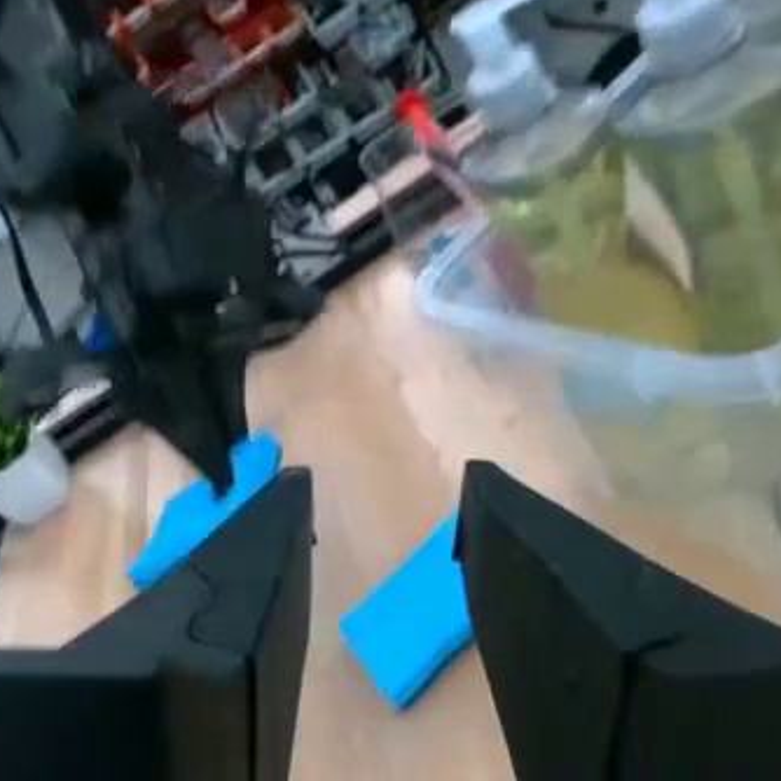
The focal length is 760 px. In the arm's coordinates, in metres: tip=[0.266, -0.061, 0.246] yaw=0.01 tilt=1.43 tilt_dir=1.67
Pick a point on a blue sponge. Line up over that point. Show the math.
Blue sponge: at (408, 630)
Where the gripper would land: below the picture
Error right in the picture: about -0.093 m
Error up in the picture: about 0.181 m
Picture right, in the arm's axes = (cos(yaw), sin(yaw)) = (cos(0.01), sin(0.01)) = (1.000, 0.010)
Picture up, in the arm's axes = (-sin(yaw), cos(yaw)) = (-0.010, 1.000)
Move = error right * picture right + error up * picture up = -0.093 * (1.000, 0.010) + 0.181 * (-0.010, 1.000) = (-0.095, 0.180) m
Target = tip + move = (0.266, -0.061) + (-0.095, 0.180) = (0.171, 0.119) m
Distance to move = sqrt((-0.095)^2 + 0.180^2) = 0.204 m
Lined up already (within 0.02 m)? 0.204 >= 0.02, so no
